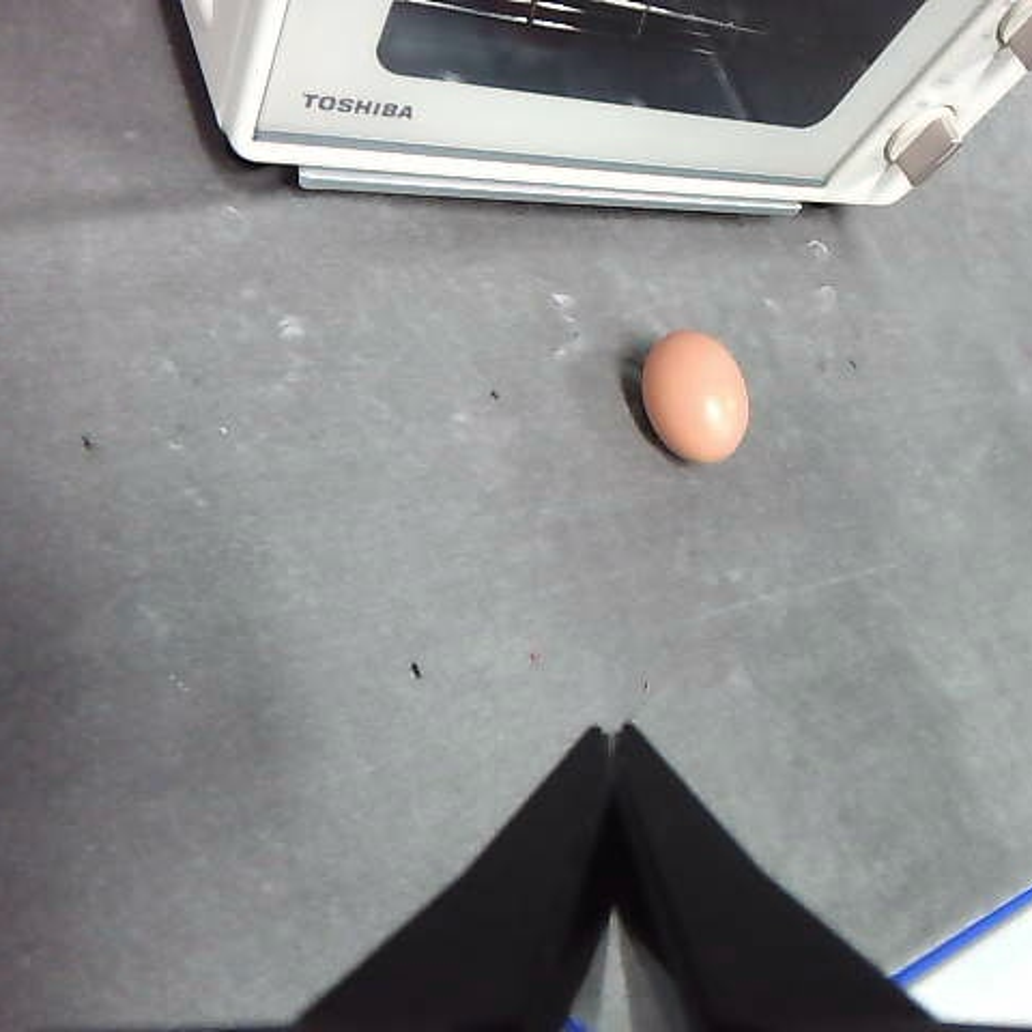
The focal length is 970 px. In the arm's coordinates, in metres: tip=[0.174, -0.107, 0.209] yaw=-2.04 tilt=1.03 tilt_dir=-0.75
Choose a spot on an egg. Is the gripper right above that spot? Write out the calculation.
Egg: pixel (697, 398)
Spot straight below the gripper: (313, 998)
Error right in the picture: about 0.107 m
Error up in the picture: about 0.224 m
Picture right, in the arm's axes = (cos(yaw), sin(yaw)) = (cos(-2.04), sin(-2.04)) = (-0.452, -0.892)
Picture up, in the arm's axes = (-sin(yaw), cos(yaw)) = (0.892, -0.452)
Move = error right * picture right + error up * picture up = 0.107 * (-0.452, -0.892) + 0.224 * (0.892, -0.452) = (0.151, -0.197) m
New position = tip + move = (0.174, -0.107) + (0.151, -0.197) = (0.325, -0.304) m
Distance to move = sqrt(0.151^2 + (-0.197)^2) = 0.248 m
Lined up (within 0.02 m)? 0.248 >= 0.02, so no
